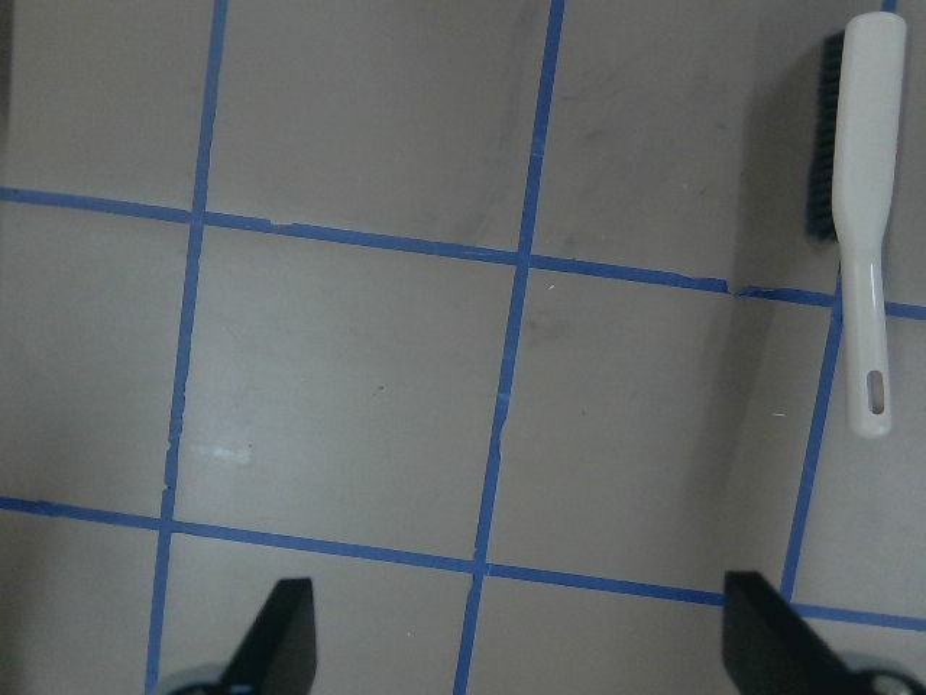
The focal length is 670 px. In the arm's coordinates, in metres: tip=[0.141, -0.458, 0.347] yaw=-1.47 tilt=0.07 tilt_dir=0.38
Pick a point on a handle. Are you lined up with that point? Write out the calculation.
Handle: pixel (863, 290)
Spot straight below the gripper: (493, 413)
Error right in the picture ≈ 0.246 m
Error up in the picture ≈ 0.086 m
Picture right, in the arm's axes = (cos(yaw), sin(yaw)) = (cos(-1.47), sin(-1.47)) = (0.101, -0.995)
Picture up, in the arm's axes = (-sin(yaw), cos(yaw)) = (0.995, 0.101)
Move = error right × picture right + error up × picture up = 0.246 × (0.101, -0.995) + 0.086 × (0.995, 0.101) = (0.110, -0.236) m
Target = tip + move = (0.141, -0.458) + (0.110, -0.236) = (0.251, -0.694) m
Distance to move = √(0.110² + (-0.236)²) = 0.260 m
Lined up (within 0.02 m)? 0.260 ≥ 0.02, so no
